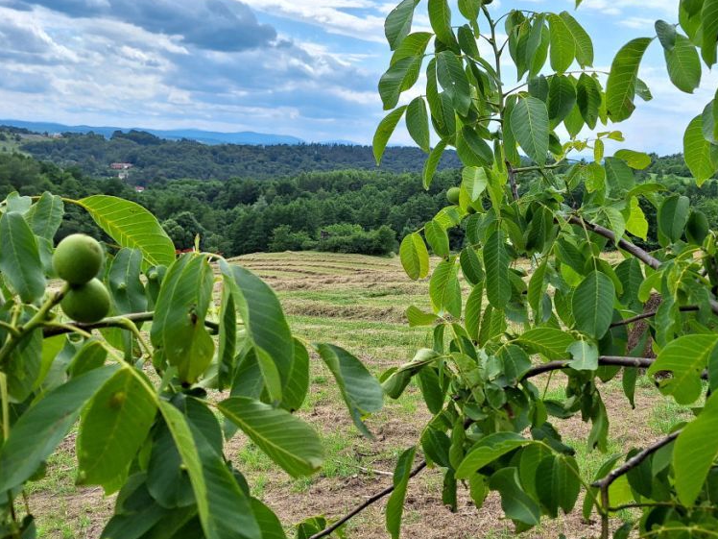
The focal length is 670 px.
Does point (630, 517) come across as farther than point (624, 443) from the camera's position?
No

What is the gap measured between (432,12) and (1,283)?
1.05 meters

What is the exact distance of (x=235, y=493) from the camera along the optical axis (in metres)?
0.61

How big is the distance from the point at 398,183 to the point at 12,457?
47263 millimetres

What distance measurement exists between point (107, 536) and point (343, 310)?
51.4 feet

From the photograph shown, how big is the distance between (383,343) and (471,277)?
35.0ft

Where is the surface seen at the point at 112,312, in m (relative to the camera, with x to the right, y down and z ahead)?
(-0.40, 0.07, 1.16)

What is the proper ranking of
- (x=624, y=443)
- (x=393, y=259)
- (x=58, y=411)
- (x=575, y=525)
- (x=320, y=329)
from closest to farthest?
(x=58, y=411) → (x=575, y=525) → (x=624, y=443) → (x=320, y=329) → (x=393, y=259)

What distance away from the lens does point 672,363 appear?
3.24ft

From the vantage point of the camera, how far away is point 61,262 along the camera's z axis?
87cm

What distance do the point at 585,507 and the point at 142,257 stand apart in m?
0.93

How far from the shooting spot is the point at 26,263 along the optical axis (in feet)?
3.09

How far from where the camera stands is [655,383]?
1.54 metres

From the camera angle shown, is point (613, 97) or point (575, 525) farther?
point (575, 525)

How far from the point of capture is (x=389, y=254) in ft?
128

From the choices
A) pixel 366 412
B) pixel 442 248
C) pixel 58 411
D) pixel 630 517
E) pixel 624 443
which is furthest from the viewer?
pixel 624 443

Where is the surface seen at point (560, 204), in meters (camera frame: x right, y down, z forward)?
(0.61, -0.20, 1.99)

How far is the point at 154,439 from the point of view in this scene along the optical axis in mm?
746

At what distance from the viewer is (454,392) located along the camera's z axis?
64.7 inches

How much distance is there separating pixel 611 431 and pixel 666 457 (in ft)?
20.6

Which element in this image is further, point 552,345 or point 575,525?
point 575,525

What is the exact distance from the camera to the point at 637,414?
762cm

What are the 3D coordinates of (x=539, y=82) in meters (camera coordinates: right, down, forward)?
(0.46, -0.48, 1.68)
